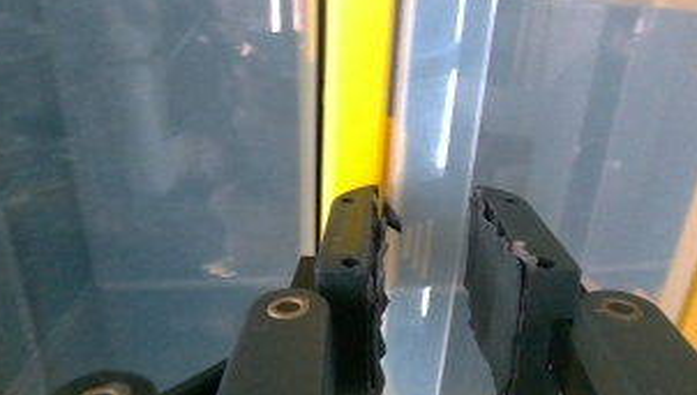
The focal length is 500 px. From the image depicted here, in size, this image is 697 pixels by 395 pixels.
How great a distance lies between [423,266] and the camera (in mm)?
91

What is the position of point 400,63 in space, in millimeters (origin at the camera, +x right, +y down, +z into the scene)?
(9, -22, 83)

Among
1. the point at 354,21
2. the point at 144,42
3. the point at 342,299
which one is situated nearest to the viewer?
the point at 342,299

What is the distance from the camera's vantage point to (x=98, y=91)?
0.626 ft

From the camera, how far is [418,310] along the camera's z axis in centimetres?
9.4

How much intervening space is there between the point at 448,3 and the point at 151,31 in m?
0.144

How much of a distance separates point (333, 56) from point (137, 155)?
128 millimetres

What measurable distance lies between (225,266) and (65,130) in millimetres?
77

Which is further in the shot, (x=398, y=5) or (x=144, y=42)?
(x=144, y=42)

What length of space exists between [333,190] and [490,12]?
0.039 meters

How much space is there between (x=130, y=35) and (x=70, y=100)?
0.033m

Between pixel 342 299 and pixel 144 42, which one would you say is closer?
pixel 342 299

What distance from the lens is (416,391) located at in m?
0.100

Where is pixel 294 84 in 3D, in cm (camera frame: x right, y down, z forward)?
(-2.1, -4.3, 19.6)

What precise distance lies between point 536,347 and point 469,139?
0.034m

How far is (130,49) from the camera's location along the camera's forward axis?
0.616 ft

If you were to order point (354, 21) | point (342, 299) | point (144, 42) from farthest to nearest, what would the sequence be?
point (144, 42) → point (354, 21) → point (342, 299)

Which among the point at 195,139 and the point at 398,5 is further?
the point at 195,139

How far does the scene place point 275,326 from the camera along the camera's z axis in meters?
0.067

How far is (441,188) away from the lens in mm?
85

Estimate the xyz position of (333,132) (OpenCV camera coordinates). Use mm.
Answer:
(-3, -12, 93)

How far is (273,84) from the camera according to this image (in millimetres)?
195

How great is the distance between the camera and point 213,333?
0.215 metres
